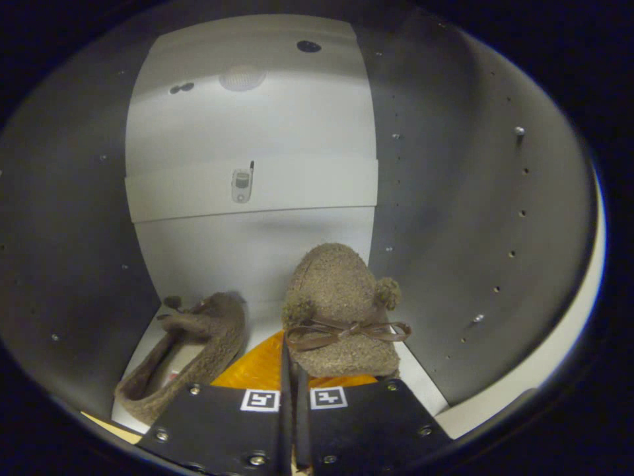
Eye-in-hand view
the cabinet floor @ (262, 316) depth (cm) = 27.6
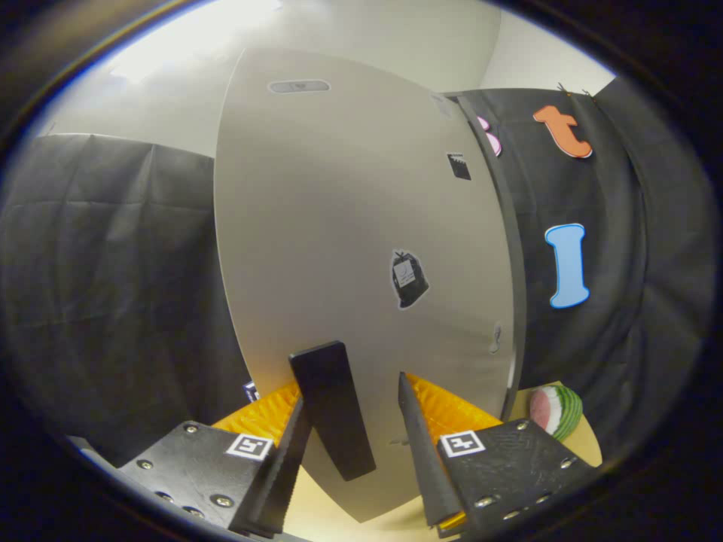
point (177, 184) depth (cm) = 68.4
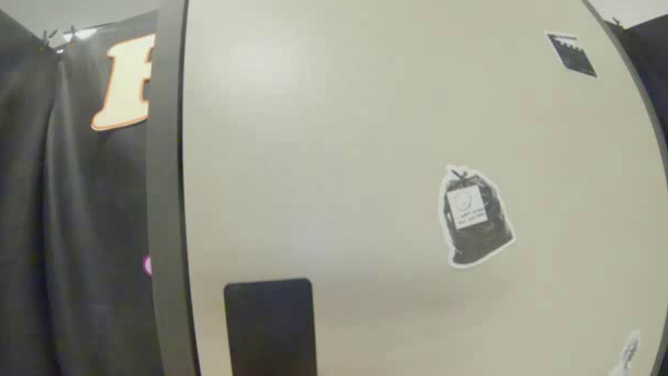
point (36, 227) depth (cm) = 58.0
